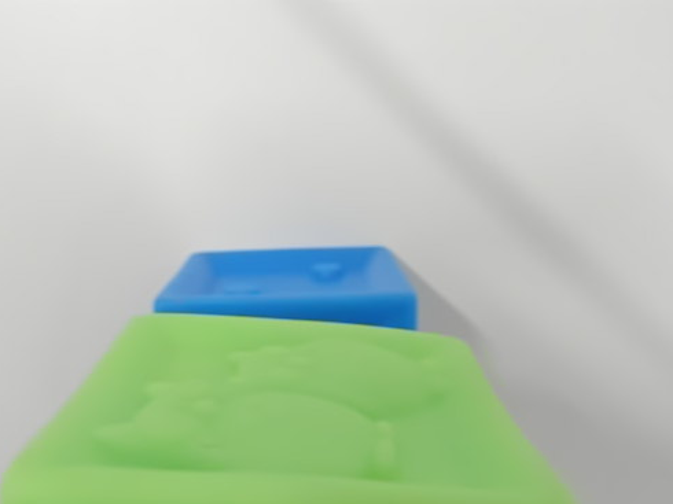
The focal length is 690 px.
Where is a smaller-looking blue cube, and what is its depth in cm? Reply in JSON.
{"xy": [290, 286], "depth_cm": 15.2}
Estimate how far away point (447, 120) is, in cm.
17.9
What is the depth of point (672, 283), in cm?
19.1
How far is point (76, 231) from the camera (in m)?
0.186
